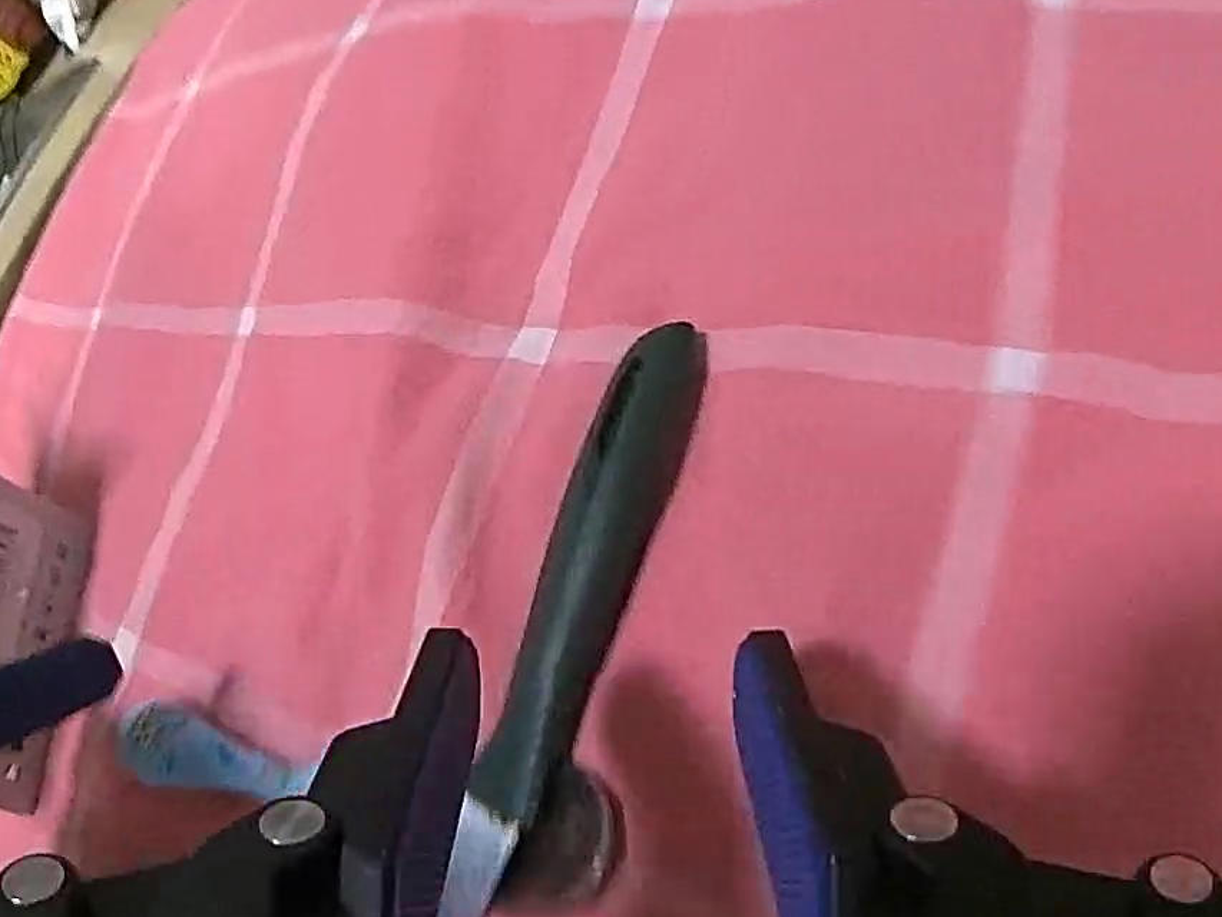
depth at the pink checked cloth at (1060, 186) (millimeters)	148
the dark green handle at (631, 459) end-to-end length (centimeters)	10
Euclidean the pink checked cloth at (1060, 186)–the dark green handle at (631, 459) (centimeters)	10
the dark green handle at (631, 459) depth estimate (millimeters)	161
